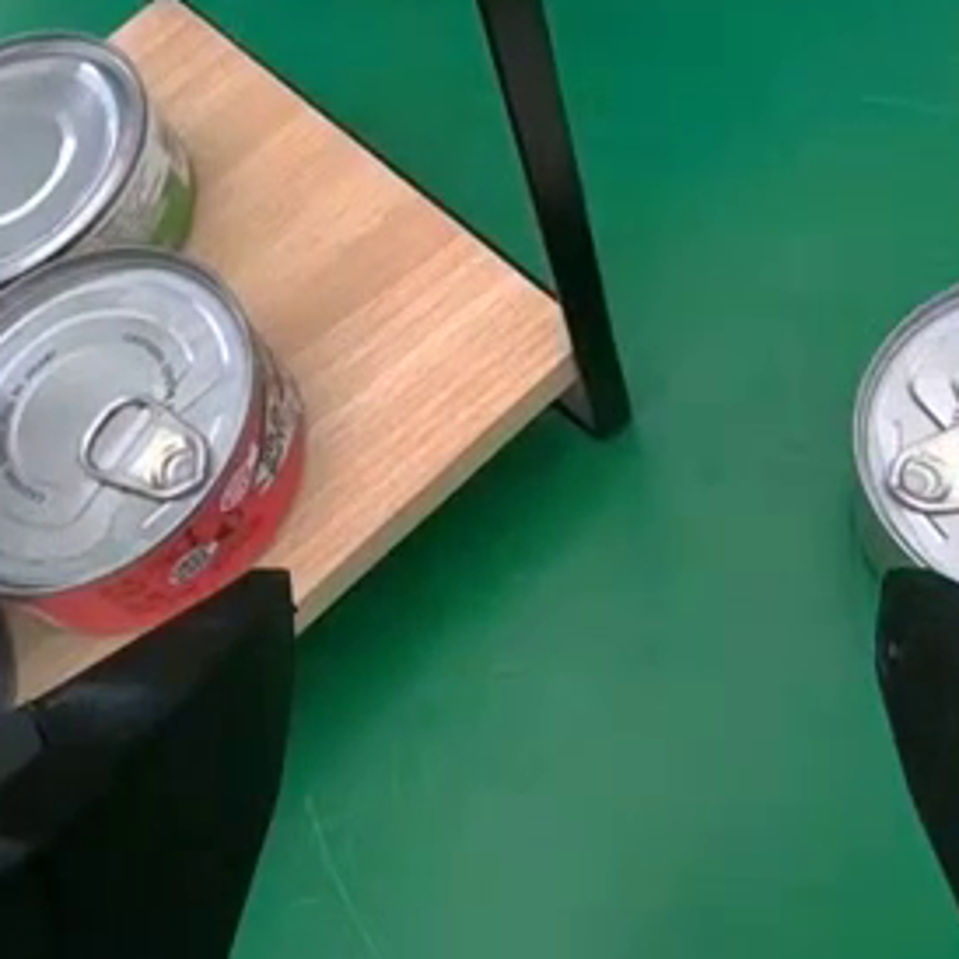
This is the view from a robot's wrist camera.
Does the pull-tab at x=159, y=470 come before or after the image centre in a left-to-right scan?
(A) after (B) before
(B)
To retreat from the pull-tab, should a gripper at the image's centre head left or right in the picture?
(A) left (B) right
(B)
